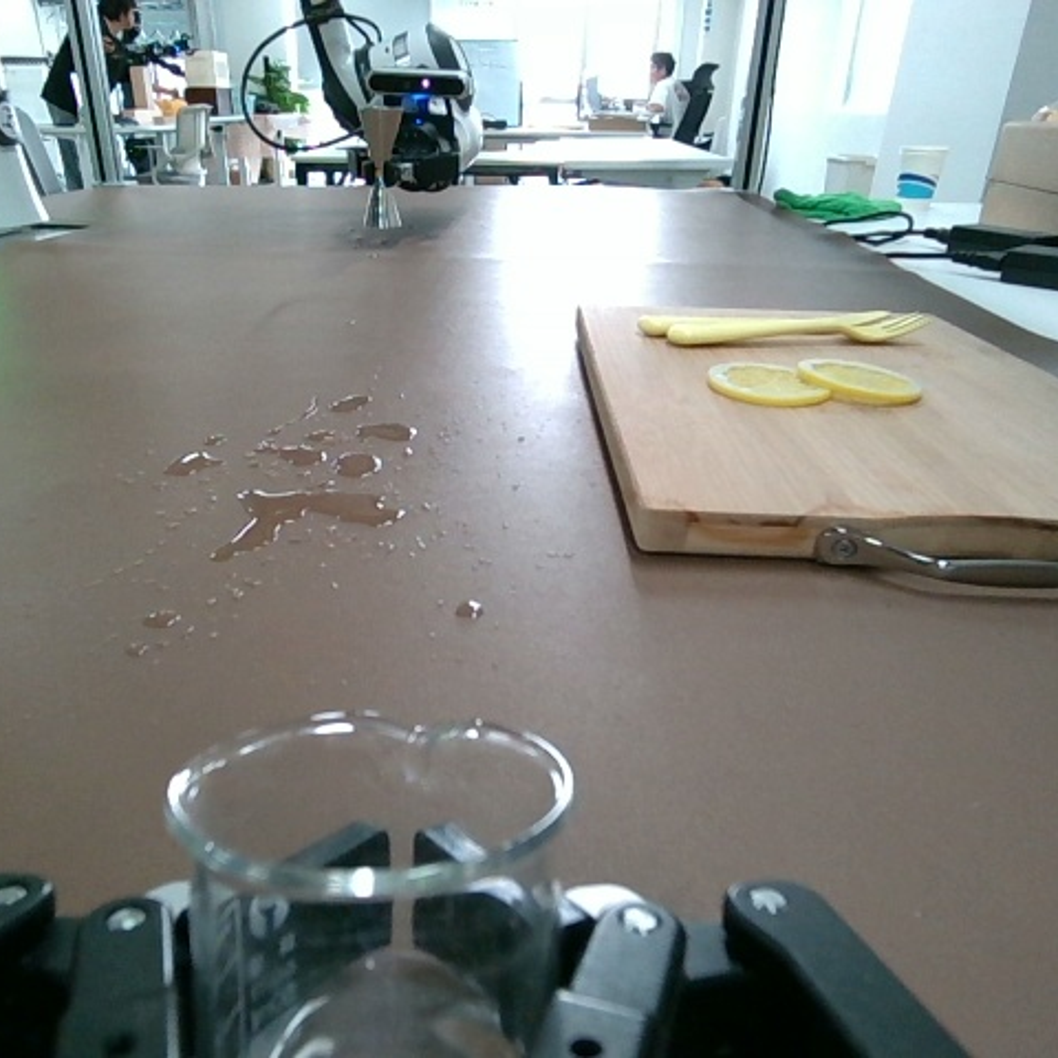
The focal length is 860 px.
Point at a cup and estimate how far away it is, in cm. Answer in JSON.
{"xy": [378, 893], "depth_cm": 9.3}
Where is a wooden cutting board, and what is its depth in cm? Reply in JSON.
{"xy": [1008, 463], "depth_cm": 32.9}
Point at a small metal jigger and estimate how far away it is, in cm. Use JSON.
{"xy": [382, 120], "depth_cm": 84.7}
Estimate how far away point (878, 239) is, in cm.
101.9
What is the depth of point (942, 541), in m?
0.286
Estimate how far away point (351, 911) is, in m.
0.095
